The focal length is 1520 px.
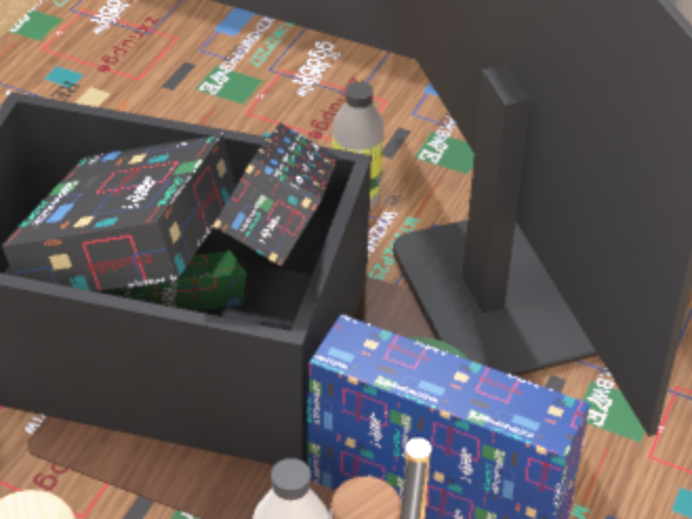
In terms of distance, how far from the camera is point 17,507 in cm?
121.2

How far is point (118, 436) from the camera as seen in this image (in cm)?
144.9

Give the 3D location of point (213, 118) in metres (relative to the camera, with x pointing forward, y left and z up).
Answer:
(1.798, 0.157, 0.167)

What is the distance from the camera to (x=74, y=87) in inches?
72.28

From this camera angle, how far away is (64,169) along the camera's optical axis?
5.207 feet

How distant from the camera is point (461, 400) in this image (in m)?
1.279

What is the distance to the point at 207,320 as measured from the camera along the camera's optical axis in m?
1.324

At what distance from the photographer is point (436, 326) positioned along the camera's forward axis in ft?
5.069

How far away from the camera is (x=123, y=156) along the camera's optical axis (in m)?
1.524

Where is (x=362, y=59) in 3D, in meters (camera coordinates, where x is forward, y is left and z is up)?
(1.888, -0.021, 0.249)
